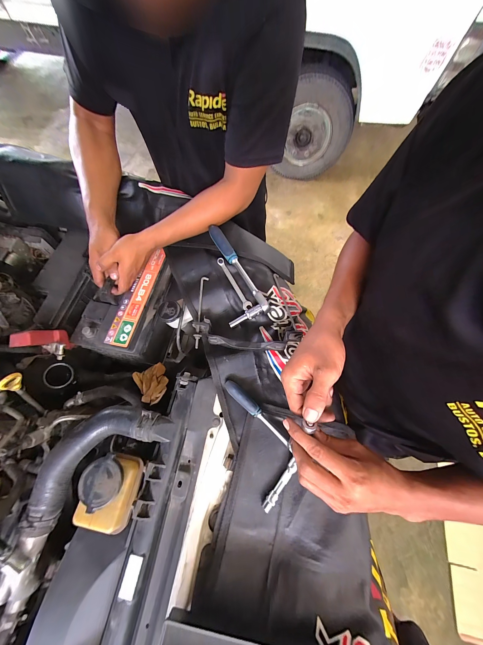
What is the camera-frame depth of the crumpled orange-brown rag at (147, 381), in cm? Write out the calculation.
Edges: (145, 370), (158, 402)
Physical span across the view ≈ 8.0 cm
Span in the image = √((158 - 145)² + (402 - 370)²) = 35 px
Focal length ≈ 220 px
Distance = focal length · physical span / span in the image = 220 · 8.0 / 35 = 50.3 cm
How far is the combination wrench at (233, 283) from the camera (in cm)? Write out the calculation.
Edges: (217, 260), (249, 308)
Physical span across the view ≈ 13.1 cm
Span in the image = √((249 - 217)² + (308 - 260)²) = 58 px
Distance = focal length · physical span / span in the image = 220 · 13.1 / 58 = 49.7 cm
